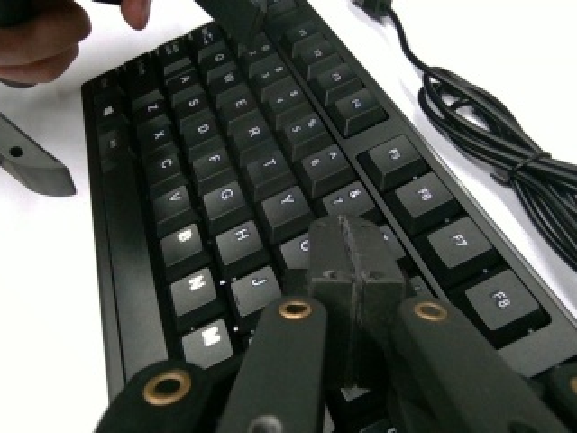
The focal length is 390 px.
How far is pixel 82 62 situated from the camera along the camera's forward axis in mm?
248

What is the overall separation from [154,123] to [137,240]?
0.060m

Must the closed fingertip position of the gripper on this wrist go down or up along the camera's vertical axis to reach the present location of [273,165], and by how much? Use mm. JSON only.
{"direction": "up", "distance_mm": 26}

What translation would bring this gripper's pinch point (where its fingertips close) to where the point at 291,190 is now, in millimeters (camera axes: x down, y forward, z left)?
(-16, 25, 11)

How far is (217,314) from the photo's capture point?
121 mm

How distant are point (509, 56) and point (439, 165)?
0.088 m

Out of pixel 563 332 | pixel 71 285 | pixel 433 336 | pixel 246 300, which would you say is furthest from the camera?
pixel 71 285

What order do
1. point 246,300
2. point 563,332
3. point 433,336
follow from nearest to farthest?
point 433,336 → point 563,332 → point 246,300

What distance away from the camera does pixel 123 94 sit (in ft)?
0.652

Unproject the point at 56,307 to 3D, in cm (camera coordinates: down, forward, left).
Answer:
(3.6, 15.8, 9.2)

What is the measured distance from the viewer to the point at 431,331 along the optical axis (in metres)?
0.062

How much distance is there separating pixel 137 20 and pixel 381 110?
0.121m

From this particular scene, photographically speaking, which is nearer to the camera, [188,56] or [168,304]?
[168,304]

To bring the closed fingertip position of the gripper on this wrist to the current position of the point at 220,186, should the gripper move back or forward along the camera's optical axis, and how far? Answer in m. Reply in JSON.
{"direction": "forward", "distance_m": 0.035}

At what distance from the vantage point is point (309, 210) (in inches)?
5.15

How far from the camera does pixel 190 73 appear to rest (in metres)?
0.190

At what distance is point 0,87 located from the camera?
10.08 inches

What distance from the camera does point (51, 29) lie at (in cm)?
18.3

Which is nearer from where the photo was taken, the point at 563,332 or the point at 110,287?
the point at 563,332

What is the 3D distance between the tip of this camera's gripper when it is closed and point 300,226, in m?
0.019

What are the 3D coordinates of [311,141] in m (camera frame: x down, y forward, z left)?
(-0.028, 0.147, -0.009)

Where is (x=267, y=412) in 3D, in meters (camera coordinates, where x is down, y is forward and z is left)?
(0.023, 0.047, 0.002)

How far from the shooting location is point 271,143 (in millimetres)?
152

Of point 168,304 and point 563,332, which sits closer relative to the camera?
point 563,332

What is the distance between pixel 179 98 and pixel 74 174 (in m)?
0.066

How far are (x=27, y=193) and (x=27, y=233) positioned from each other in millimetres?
25

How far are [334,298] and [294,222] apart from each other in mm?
60
